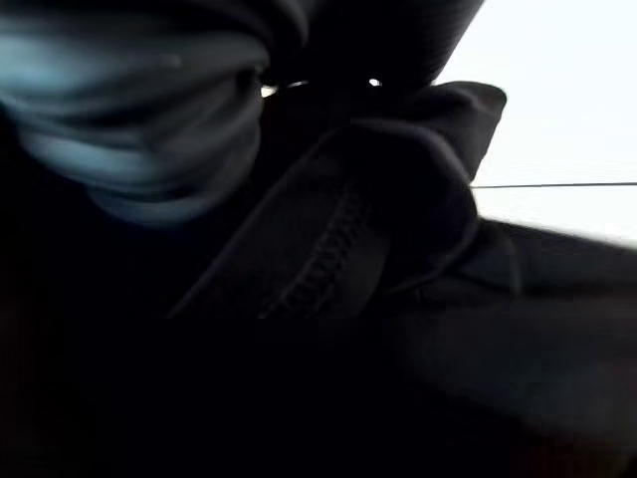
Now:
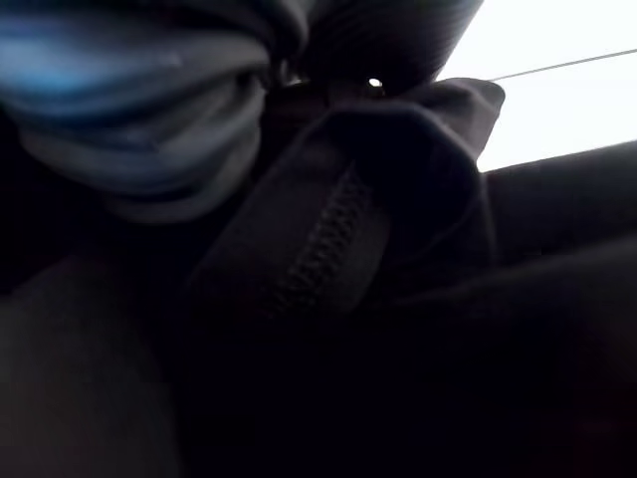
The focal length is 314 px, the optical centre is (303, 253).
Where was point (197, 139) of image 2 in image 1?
moved
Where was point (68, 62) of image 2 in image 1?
moved
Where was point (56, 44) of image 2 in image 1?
moved
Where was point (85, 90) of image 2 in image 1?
moved
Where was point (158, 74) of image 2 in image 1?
moved
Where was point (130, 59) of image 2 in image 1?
moved
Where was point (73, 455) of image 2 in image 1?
out of view
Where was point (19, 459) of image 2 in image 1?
out of view
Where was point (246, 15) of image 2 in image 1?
on the gripper
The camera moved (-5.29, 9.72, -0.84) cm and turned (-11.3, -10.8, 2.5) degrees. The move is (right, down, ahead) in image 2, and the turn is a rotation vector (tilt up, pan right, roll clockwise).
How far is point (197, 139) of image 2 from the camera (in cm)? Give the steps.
In image 1: it moved, so can't triangulate
Depth by eye ~ 8.2 cm
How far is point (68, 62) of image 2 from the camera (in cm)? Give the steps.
In image 1: it moved, so can't triangulate
Depth by eye ~ 7.1 cm
